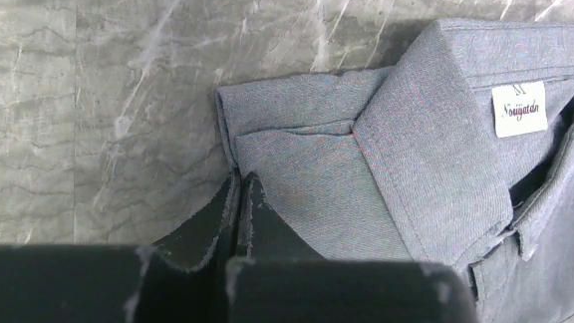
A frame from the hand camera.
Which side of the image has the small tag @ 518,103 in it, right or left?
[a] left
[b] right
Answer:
[b]
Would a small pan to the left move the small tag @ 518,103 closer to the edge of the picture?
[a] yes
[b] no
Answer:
[a]
